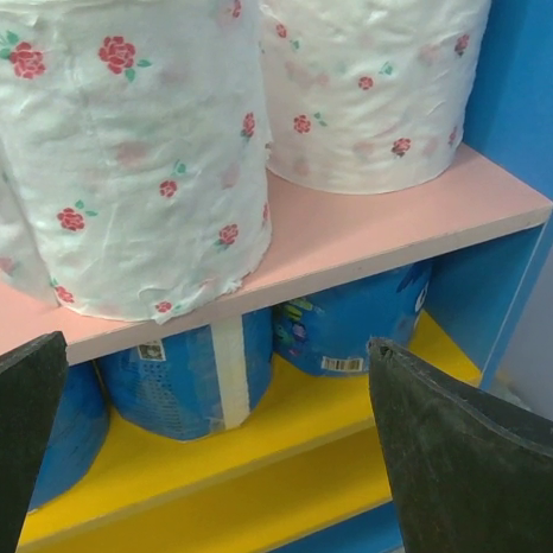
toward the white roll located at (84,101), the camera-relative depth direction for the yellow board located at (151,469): closer
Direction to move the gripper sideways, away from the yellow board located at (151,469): right.
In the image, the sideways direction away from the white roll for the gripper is right.
